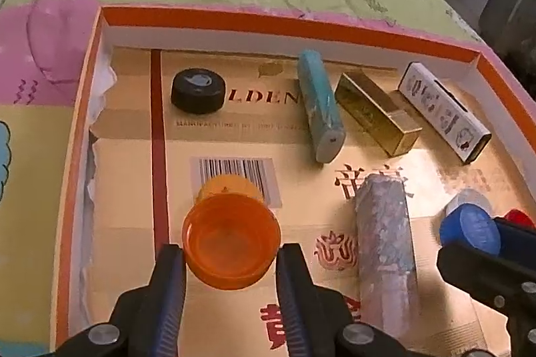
<question>Numbering the items starting from the image's left edge, which gets number 1, the orange cap near [231, 236] or the blue cap near [469, 224]?</question>
<answer>the orange cap</answer>
<question>Going left to right through the image, is the orange cap near [231, 236] the first of the orange cap near [231, 236] and the blue cap near [469, 224] you would count?</question>
<answer>yes</answer>
